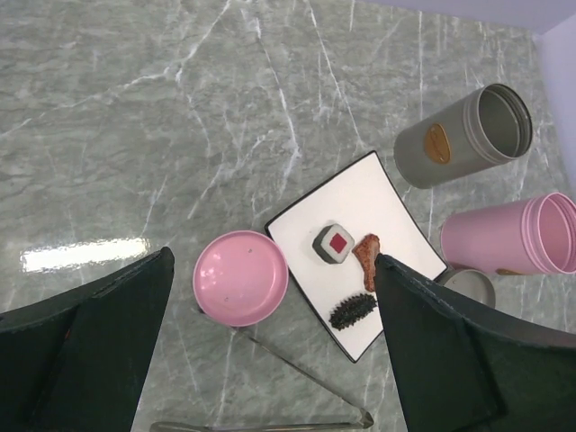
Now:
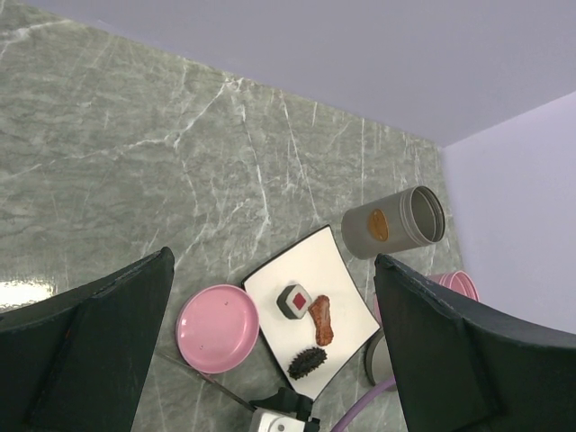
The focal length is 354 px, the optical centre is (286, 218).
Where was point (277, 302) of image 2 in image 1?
[313, 246]
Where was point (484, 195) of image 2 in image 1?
out of view
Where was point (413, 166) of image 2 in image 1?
[495, 65]
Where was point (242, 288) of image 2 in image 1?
[266, 233]
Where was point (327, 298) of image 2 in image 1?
[376, 237]
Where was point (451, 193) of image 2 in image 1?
[552, 94]
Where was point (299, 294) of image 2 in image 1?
[337, 235]
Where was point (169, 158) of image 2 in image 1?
[172, 94]
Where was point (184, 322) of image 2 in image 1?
[203, 274]
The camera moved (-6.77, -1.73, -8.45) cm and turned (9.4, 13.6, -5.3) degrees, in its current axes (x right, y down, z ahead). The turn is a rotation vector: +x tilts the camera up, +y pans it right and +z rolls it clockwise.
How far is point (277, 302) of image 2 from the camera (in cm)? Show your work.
In image 1: (313, 246)
Lens distortion: small
Without the rotation = (313, 246) rotated by (-9.4, -13.6, 5.3) degrees = (222, 305)
Parallax in x = 222 - 277 = -55 px
Pixels from centre = 222 - 286 = -64 px
Depth = (focal length · move right - pixels from centre · move ahead) / parallax = (354 · (-6.77) - (-64) · (-8.45)) / (-55) = (-2396.58 - 540.8) / (-55) = -2937.38 / (-55) = 53.4 cm
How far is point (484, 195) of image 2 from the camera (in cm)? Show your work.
In image 1: out of view, so can't triangulate
Estimated depth ≈ 96.6 cm
